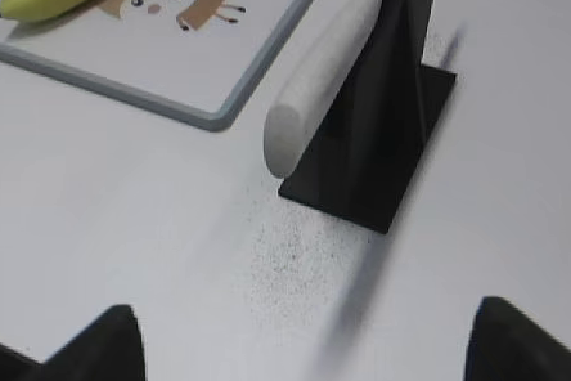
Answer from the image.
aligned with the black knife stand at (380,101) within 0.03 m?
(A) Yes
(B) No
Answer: (B)
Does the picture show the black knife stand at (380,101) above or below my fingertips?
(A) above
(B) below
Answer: (A)
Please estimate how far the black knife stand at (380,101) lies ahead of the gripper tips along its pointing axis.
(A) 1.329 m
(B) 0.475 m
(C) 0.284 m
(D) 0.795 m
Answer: (C)
